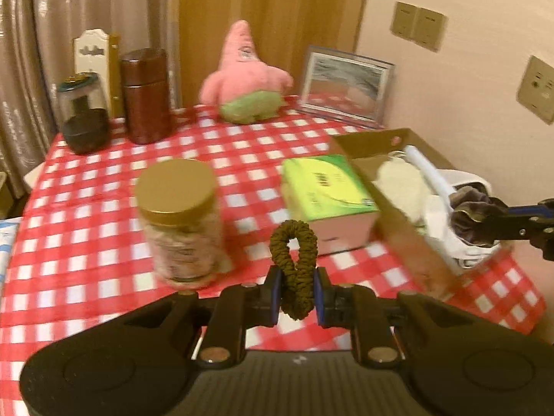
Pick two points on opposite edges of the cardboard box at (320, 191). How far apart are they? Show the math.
True span ≈ 15.7 cm
Opposite edges: (299, 158), (357, 247)
Span in the image = √((357 − 299)² + (247 − 158)²) = 106 px
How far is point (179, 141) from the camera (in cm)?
57.9
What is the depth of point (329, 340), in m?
0.312
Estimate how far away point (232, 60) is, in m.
0.593
